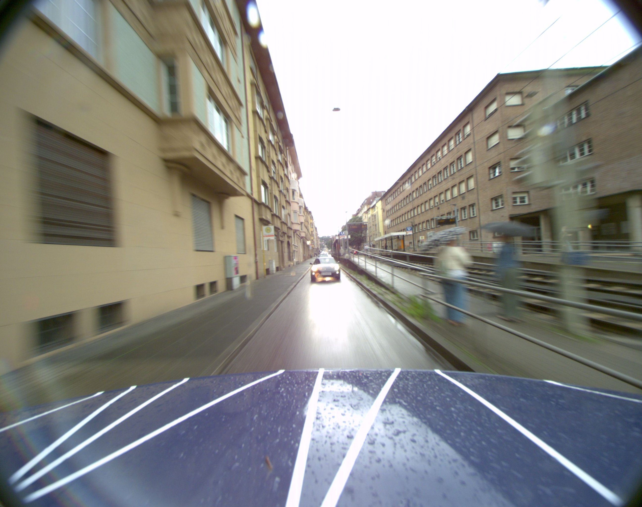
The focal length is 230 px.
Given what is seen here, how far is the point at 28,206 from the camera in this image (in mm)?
3365

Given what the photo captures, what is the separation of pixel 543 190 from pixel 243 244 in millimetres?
11833

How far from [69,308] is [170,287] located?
2462 mm

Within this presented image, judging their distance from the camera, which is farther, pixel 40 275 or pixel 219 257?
pixel 219 257

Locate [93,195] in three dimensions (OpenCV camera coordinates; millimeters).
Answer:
(-4445, -1168, 4380)

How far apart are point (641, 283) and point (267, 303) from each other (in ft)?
40.5

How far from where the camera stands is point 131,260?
5.05 meters

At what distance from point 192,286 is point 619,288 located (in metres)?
13.7

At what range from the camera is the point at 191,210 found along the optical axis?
772 cm

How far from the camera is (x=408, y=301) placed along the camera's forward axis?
19.5ft

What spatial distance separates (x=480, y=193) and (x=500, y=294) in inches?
1110

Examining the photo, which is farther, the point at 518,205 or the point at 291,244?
the point at 291,244

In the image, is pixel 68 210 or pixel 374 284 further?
pixel 374 284

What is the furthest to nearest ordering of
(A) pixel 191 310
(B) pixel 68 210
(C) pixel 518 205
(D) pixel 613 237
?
1. (C) pixel 518 205
2. (D) pixel 613 237
3. (A) pixel 191 310
4. (B) pixel 68 210

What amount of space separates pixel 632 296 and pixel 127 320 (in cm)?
1321

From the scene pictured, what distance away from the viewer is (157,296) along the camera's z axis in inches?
228

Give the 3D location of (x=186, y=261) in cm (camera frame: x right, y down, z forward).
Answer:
(-426, 17, 709)

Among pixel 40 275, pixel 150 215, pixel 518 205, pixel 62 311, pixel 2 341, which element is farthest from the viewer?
pixel 518 205

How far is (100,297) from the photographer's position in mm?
4307

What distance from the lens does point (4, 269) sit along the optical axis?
9.99 ft

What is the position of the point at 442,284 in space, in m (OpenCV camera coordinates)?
(2.15, 0.50, 4.02)

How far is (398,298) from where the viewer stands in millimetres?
6852

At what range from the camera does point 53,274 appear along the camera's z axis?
3583mm
